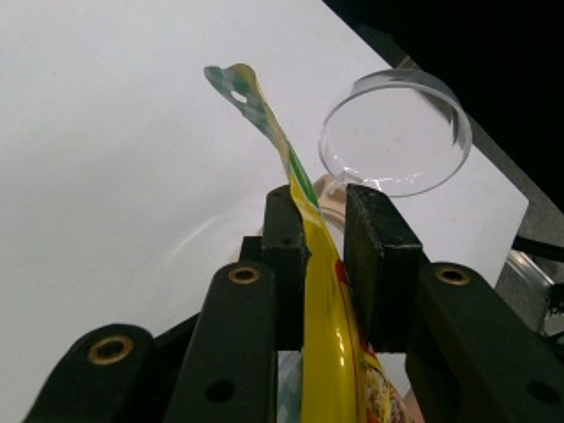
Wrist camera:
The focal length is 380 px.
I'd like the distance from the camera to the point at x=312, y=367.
Looks like 82 millimeters.

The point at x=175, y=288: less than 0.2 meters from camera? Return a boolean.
false

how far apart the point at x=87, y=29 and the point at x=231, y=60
Best guess: 127 millimeters.

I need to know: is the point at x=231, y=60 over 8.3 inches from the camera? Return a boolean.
true

